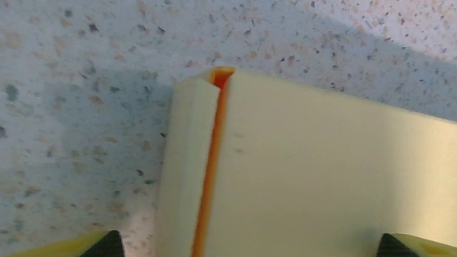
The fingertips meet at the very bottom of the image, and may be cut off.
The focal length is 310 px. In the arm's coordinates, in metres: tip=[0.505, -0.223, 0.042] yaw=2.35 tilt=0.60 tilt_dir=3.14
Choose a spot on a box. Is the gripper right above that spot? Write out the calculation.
Box: pixel (309, 199)
Spot straight below the gripper: (249, 248)
Gap right in the image ≈ 0.010 m
Gap up in the image ≈ 0.018 m
Image right, in the arm's axes = (cos(yaw), sin(yaw)) = (cos(2.35), sin(2.35)) = (-0.703, 0.711)
Image up, in the arm's axes = (-sin(yaw), cos(yaw)) = (-0.711, -0.703)
Move = gap right × image right + gap up × image up = 0.010 × (-0.703, 0.711) + 0.018 × (-0.711, -0.703) = (-0.020, -0.006) m
Target = tip + move = (0.505, -0.223) + (-0.020, -0.006) = (0.485, -0.229) m
Distance to move = √((-0.020)² + (-0.006)²) = 0.021 m
Lined up (within 0.02 m)? 0.021 ≥ 0.02, so no
